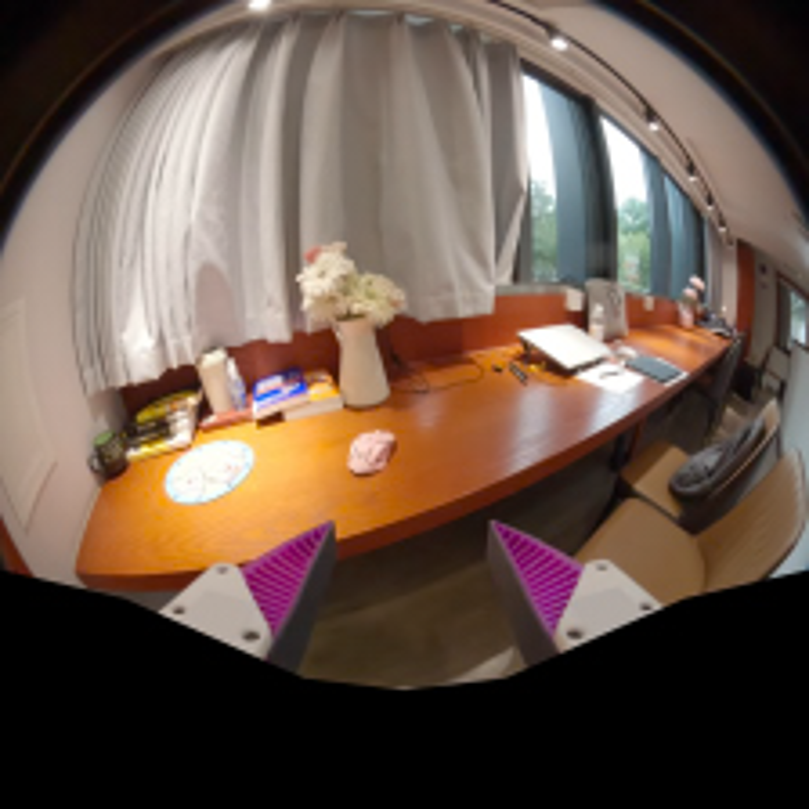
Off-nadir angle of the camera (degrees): 63 degrees
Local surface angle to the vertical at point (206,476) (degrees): 90 degrees
